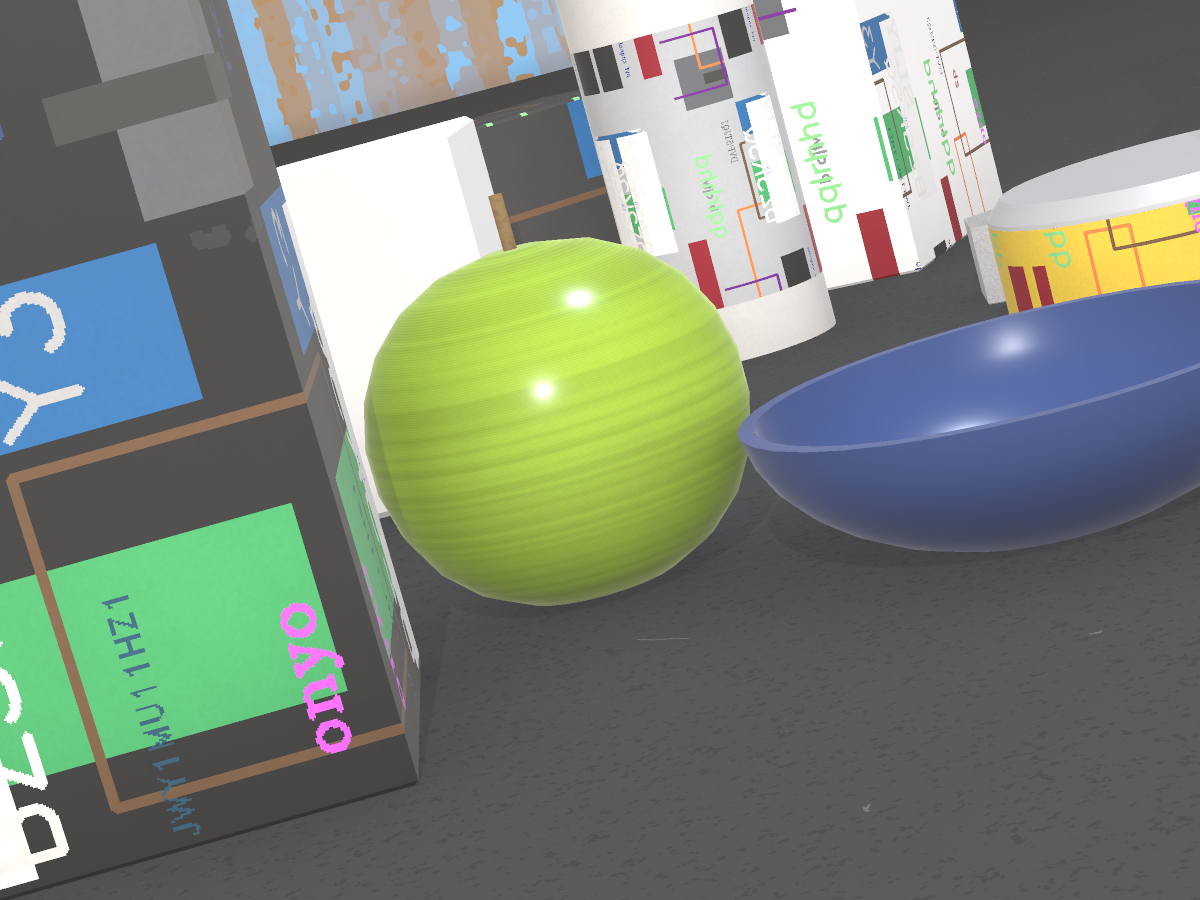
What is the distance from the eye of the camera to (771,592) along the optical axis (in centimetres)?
44.7

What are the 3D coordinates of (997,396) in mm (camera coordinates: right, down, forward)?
(73, -10, 487)

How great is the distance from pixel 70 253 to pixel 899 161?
431mm

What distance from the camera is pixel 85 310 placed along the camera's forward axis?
377mm

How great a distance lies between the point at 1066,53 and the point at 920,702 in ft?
3.65

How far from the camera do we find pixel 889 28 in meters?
0.78

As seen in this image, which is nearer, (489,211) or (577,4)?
(489,211)

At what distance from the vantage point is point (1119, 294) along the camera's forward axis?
1.582 feet

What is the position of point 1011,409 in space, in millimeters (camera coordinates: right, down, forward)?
(76, -7, 485)

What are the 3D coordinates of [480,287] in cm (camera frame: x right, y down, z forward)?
(-2.1, -2.8, 45.7)

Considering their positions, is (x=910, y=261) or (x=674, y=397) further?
(x=910, y=261)

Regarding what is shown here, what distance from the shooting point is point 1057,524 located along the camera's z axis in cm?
41.4

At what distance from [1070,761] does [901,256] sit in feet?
1.51

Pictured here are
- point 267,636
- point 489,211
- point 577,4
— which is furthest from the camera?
point 577,4

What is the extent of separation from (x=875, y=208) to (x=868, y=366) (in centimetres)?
29.3

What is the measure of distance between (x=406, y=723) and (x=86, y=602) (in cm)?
5.1

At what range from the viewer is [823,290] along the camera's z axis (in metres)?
0.71

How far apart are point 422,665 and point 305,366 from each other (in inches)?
3.36

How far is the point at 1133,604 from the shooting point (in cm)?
38.3

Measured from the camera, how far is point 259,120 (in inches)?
17.38

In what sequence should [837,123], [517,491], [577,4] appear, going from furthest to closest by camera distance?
[837,123] > [577,4] > [517,491]

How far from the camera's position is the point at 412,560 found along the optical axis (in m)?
0.56

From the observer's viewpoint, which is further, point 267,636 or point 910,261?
point 910,261
